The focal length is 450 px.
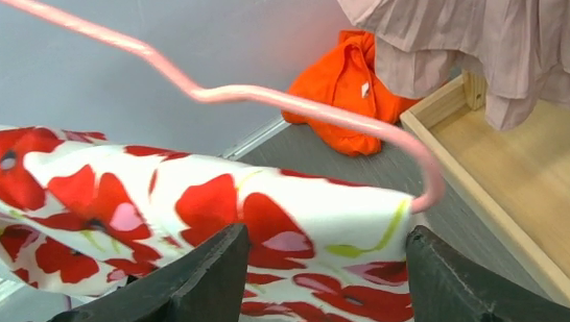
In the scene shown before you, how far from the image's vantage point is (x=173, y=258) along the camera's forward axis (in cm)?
21.4

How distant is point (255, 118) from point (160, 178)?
0.697 metres

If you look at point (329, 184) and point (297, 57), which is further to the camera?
point (297, 57)

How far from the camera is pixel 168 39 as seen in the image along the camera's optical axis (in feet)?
2.378

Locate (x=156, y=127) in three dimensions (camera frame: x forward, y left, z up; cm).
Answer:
(81.8, 22.1, 5.7)

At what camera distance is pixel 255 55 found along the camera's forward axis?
79.8 cm

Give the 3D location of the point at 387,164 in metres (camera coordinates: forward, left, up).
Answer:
(0.659, -0.154, -0.005)

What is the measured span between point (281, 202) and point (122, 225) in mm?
87

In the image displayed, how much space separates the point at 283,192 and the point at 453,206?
0.471 meters

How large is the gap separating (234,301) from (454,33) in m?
0.348

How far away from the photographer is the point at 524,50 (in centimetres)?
35.3

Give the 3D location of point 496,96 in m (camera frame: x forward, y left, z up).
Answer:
(0.403, -0.197, 0.060)

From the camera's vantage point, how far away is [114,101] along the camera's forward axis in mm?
758

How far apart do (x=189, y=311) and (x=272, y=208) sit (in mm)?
76

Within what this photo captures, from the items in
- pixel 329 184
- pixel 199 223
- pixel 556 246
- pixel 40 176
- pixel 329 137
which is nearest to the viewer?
pixel 329 184

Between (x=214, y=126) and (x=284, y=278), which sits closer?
(x=284, y=278)

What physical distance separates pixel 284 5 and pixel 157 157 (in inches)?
24.34

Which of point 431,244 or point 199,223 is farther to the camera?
point 199,223

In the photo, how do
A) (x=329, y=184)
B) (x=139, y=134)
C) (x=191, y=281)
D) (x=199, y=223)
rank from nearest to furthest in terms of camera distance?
(x=191, y=281) < (x=329, y=184) < (x=199, y=223) < (x=139, y=134)

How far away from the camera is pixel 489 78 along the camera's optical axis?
1.282 ft

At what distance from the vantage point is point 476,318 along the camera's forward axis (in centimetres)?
7.2

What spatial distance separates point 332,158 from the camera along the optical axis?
0.713 metres

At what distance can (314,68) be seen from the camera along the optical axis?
80.8 centimetres
